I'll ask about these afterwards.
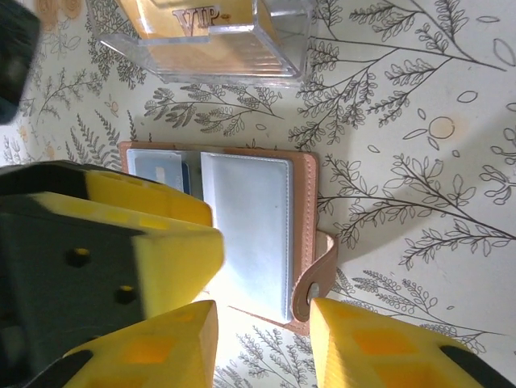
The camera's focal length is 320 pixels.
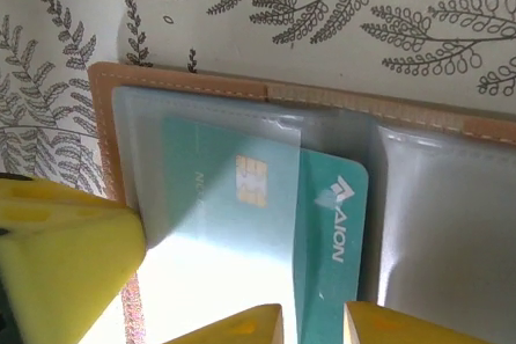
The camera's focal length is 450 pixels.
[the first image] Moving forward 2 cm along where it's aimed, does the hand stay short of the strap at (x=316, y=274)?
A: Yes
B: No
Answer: A: Yes
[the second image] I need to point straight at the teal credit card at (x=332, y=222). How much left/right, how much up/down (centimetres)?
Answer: 0.4 cm to the right and 1.9 cm up.
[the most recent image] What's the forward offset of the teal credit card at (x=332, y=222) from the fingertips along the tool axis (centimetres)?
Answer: 0.9 cm.
